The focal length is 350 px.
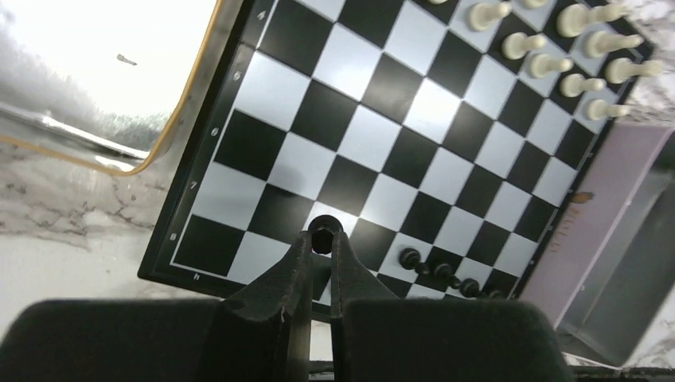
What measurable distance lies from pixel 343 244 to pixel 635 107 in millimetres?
318

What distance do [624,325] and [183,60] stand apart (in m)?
0.42

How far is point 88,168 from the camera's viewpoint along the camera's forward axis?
18.4 cm

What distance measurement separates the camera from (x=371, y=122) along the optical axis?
208 millimetres

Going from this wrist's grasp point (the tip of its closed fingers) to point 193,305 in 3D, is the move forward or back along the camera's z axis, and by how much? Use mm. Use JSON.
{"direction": "back", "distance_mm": 116}

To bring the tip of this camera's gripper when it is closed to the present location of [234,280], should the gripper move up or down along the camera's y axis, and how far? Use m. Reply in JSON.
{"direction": "down", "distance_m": 0.033}

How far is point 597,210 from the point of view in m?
0.26

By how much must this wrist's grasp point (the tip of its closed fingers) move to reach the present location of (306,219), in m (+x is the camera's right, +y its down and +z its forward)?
(-0.014, -0.004, 0.063)

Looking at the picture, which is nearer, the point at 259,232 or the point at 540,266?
the point at 259,232

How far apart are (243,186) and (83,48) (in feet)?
0.34

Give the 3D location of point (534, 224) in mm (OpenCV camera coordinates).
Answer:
(153, 24, 272)

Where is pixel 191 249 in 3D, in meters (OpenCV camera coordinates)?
(-0.085, 0.031, 0.196)

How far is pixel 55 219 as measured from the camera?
0.19 m

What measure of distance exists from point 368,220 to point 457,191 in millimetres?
67

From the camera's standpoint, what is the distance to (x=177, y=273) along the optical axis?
197 millimetres

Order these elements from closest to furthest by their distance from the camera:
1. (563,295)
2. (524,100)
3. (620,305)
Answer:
(524,100)
(563,295)
(620,305)

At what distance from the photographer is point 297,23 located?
0.595ft

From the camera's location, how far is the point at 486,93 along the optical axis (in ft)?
0.74

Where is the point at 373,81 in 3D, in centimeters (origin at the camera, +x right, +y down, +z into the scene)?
(1.9, -6.6, 20.1)

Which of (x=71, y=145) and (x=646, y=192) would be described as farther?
(x=646, y=192)

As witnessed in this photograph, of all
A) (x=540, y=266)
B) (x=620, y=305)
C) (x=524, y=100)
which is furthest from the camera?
(x=620, y=305)

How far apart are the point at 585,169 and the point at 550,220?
49 millimetres

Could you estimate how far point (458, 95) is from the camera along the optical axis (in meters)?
0.22

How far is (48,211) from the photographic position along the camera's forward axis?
184 mm

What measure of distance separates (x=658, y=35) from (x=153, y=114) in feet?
1.26

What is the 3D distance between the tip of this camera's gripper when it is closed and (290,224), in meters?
0.07

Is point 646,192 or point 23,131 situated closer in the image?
point 23,131
